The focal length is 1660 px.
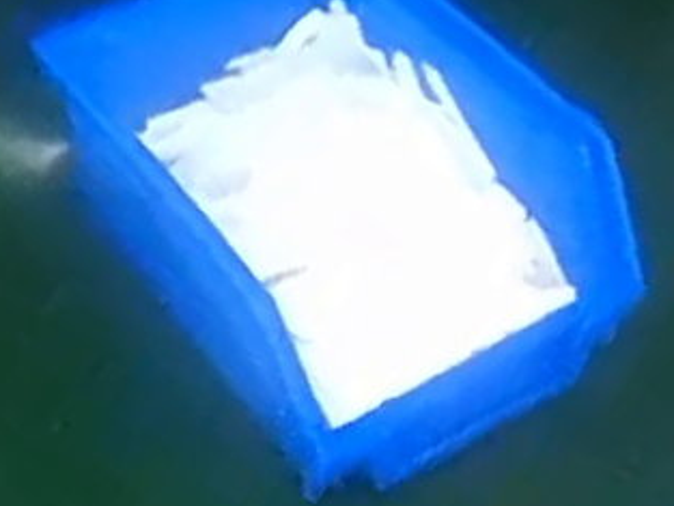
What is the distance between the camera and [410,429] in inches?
16.35

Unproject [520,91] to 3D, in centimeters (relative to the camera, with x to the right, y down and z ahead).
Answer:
(4.8, -4.3, 44.4)

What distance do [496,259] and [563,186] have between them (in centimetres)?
2.8

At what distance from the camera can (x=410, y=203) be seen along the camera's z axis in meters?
0.456

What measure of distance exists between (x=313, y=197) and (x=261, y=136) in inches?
0.93

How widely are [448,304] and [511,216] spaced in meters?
0.030

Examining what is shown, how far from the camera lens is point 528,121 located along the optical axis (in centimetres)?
44.5

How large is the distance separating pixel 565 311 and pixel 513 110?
5.6 centimetres

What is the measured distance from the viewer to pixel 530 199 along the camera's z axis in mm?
453

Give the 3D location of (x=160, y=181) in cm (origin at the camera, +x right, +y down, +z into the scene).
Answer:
(-4.4, -1.8, 41.7)

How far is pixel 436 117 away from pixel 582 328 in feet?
0.243

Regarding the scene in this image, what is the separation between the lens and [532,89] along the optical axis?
0.439 meters

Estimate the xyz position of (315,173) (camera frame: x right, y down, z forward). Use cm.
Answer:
(-0.6, -2.2, 46.0)

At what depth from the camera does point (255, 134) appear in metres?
0.466

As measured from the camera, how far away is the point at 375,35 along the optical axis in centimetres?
48.6

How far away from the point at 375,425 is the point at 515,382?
4.1cm

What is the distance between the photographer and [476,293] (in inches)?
17.82

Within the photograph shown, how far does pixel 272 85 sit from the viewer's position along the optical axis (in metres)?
0.478
